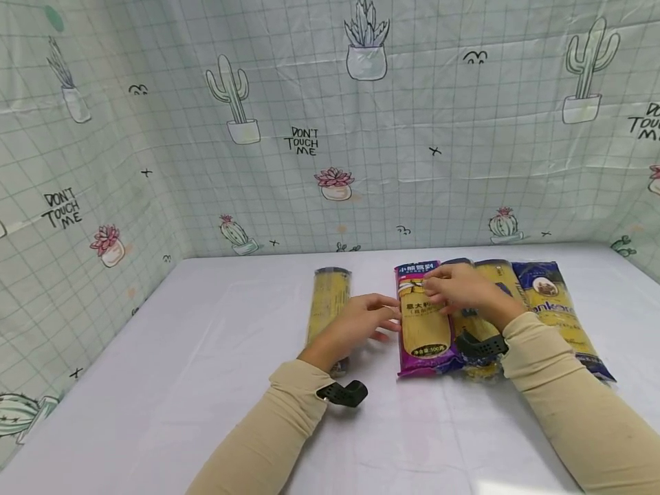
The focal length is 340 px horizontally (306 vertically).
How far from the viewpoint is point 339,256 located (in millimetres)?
807

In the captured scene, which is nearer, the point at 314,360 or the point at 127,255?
the point at 314,360

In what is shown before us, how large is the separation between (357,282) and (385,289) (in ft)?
0.214

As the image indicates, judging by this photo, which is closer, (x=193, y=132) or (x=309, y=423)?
(x=309, y=423)

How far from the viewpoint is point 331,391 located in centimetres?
41.8

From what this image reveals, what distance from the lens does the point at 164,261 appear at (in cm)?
76.2

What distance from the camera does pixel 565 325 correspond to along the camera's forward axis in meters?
0.512

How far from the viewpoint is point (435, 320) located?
55.5cm

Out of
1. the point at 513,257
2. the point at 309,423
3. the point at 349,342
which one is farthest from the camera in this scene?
the point at 513,257

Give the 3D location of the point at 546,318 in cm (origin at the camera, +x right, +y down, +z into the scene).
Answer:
(34.4, 12.5, 53.2)

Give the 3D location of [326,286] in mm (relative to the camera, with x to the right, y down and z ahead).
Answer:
(-7, 86, 658)

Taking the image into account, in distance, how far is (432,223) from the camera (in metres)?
0.757

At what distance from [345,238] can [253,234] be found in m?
0.223

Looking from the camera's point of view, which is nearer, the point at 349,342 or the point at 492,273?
the point at 349,342

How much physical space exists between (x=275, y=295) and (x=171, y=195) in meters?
0.345

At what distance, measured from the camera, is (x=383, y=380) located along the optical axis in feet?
1.605

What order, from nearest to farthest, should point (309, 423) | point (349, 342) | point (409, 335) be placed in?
point (309, 423) → point (349, 342) → point (409, 335)

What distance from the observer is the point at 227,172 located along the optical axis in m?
0.715

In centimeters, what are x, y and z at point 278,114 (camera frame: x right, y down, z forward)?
(-9.6, -27.6, 62.7)

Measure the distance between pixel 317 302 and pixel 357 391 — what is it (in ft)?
0.726

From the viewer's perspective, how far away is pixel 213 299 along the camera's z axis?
0.700 m

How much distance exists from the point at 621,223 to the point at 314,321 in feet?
2.158

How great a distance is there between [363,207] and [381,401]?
0.436 meters
